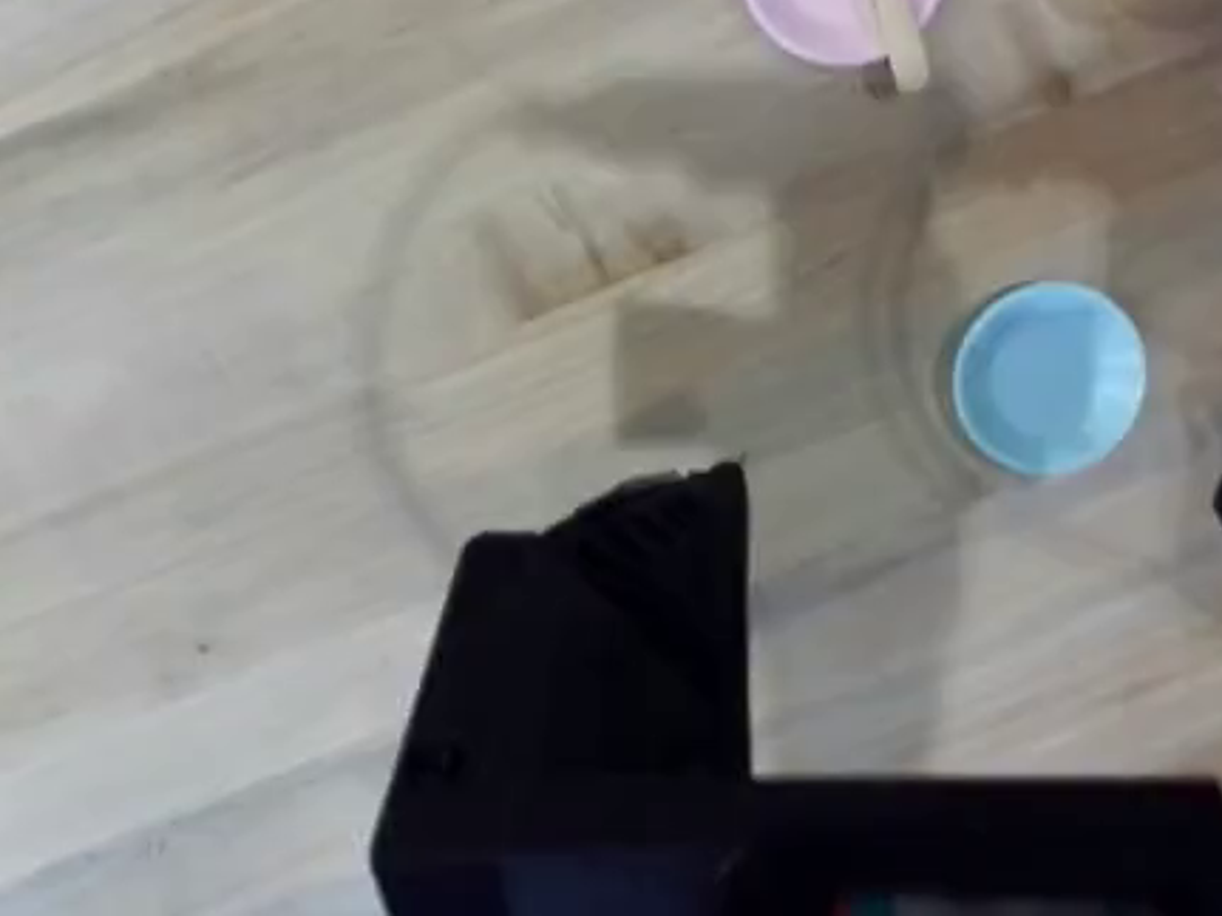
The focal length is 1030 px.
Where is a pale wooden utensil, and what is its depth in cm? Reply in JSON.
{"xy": [894, 21], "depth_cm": 38.4}
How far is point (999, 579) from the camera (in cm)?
44.2
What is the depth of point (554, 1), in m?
0.392
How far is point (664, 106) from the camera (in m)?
0.401
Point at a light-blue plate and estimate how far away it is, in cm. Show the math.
Position in the image: (1047, 372)
Endpoints: (951, 380), (1144, 380)
Size in pixels = 1144 - 951 = 193 px
Actual size ≈ 8.0 cm
Distance = focal length × actual size / size in pixels = 1030 × 8.0 / 193 = 42.7 cm
